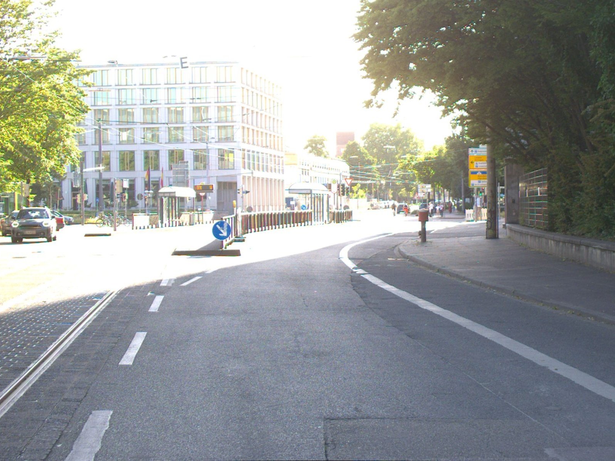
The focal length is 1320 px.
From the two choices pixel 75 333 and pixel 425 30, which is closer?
pixel 75 333

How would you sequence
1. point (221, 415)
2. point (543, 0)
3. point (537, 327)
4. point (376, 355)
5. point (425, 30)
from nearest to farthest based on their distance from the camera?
point (221, 415), point (376, 355), point (537, 327), point (543, 0), point (425, 30)

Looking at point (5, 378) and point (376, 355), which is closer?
point (5, 378)

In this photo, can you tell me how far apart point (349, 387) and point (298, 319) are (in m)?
6.31

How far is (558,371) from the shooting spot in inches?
489

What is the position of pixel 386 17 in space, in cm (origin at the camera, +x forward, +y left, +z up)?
(3326, -201, 536)

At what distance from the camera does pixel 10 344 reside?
1458 cm

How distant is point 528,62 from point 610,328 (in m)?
16.5

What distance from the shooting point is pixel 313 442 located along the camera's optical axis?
8701 millimetres

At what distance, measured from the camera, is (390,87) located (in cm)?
4306

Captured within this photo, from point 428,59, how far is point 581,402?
23.6 m

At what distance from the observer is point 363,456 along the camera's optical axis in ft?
27.0

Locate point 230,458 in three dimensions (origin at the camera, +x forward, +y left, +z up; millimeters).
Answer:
(8118, 478, -1397)

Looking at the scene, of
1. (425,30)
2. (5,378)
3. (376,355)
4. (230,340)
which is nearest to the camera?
(5,378)

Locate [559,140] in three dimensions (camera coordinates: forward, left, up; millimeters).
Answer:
(39031, -7495, 2642)

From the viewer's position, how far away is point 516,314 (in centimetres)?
1865

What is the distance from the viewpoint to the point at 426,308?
19.6 meters

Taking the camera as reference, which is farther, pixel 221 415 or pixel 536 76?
pixel 536 76

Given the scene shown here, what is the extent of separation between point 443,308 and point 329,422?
1038 centimetres

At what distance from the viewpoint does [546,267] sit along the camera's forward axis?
29139mm

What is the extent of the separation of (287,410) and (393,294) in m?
12.8

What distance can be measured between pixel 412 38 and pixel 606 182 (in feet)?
19.3

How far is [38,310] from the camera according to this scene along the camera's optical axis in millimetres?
19294
